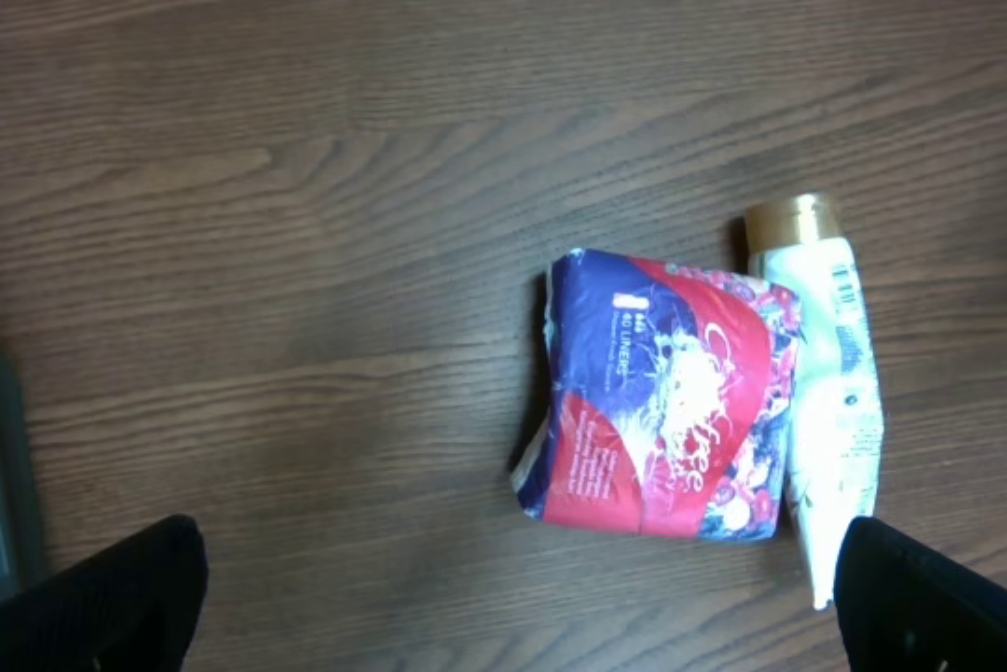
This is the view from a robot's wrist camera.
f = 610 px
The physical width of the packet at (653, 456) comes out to 0.115 m.
